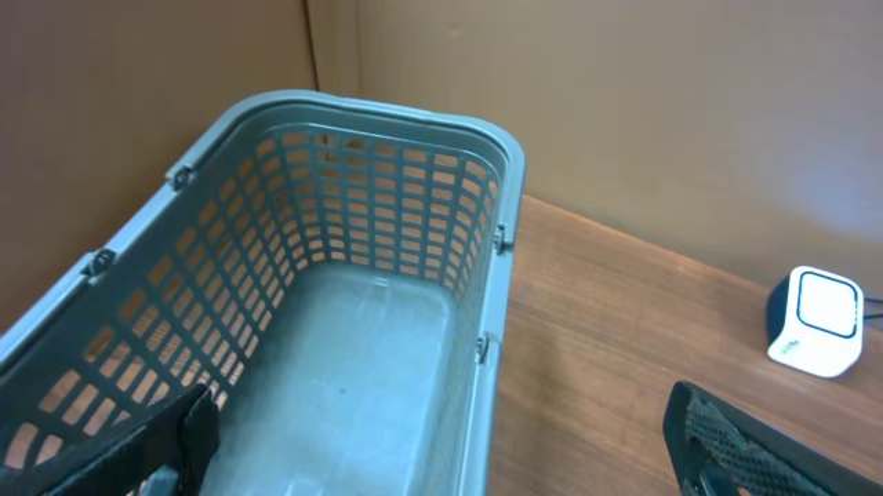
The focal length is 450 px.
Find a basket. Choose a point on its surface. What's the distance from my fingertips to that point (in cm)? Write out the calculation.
Where the fingertips would meet: pixel (438, 407), depth ≈ 9.5 cm
Basket: pixel (295, 287), depth ≈ 61.0 cm
Forward = object depth - fingertip depth = 61.0 - 9.5 = 51.5 cm
Right of the fingertips ≈ -19.9 cm
Down from the fingertips ≈ 1.8 cm
Distance = sqrt(forward^2 + right^2 + down^2) = sqrt(51.5^2 + (-19.9)^2 + 1.8^2) = 55.2 cm
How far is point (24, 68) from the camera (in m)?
0.404
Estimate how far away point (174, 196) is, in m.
0.377
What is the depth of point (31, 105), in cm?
41.8
